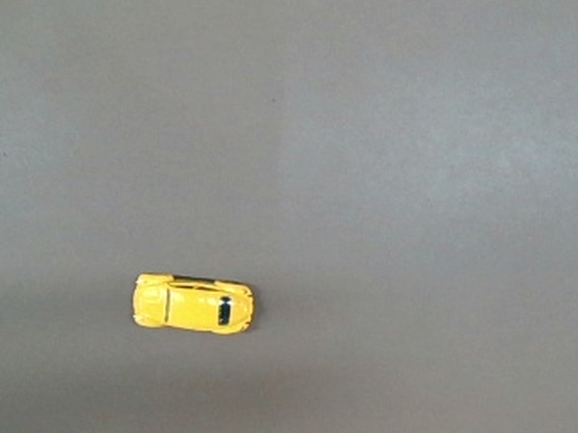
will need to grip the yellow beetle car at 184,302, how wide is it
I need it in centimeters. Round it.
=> about 4 cm
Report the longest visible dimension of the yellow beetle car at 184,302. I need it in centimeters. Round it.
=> about 10 cm
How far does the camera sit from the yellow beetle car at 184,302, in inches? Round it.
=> about 22 in
